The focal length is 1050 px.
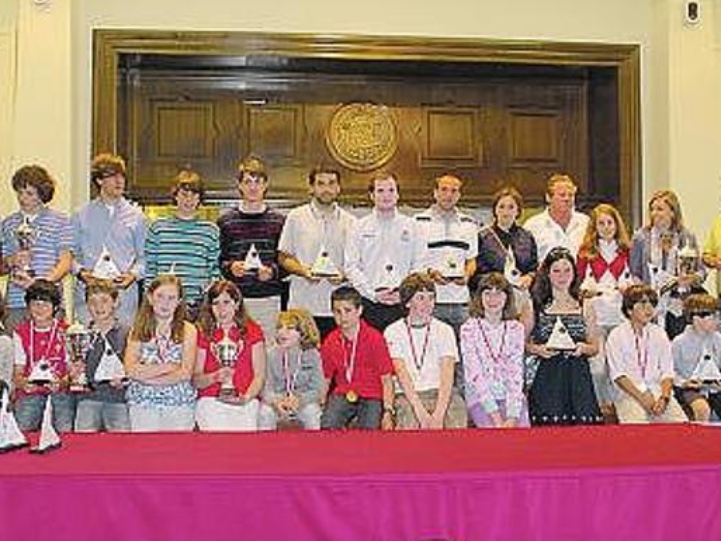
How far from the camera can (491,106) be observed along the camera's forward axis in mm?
10502

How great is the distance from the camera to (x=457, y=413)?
6.33 m

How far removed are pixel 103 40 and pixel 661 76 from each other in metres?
5.01

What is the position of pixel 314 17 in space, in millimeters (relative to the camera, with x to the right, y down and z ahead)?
(-413, -2252, 9336)

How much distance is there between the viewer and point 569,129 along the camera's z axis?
1058 cm

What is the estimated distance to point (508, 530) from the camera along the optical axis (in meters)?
3.66

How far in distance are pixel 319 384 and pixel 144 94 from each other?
16.7 feet

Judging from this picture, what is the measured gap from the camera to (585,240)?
673 cm

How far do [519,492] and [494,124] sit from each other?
23.8ft

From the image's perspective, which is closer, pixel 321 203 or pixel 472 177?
pixel 321 203

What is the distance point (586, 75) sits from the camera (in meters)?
10.5

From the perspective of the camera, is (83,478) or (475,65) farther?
(475,65)

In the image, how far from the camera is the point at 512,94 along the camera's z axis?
34.6 ft

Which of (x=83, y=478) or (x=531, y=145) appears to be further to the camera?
(x=531, y=145)

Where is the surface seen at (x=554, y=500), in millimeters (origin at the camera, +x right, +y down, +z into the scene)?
(677, 804, 3669)

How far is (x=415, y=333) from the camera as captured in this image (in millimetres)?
5948

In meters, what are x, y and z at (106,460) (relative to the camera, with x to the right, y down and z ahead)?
(-0.92, 0.69, 3.79)

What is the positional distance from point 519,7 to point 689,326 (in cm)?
424

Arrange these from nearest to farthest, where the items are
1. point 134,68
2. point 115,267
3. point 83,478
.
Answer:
point 83,478
point 115,267
point 134,68

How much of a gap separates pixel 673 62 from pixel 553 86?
1.43 m

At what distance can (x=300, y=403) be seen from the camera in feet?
19.0

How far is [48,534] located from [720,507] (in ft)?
7.70

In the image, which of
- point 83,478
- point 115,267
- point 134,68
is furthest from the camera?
point 134,68
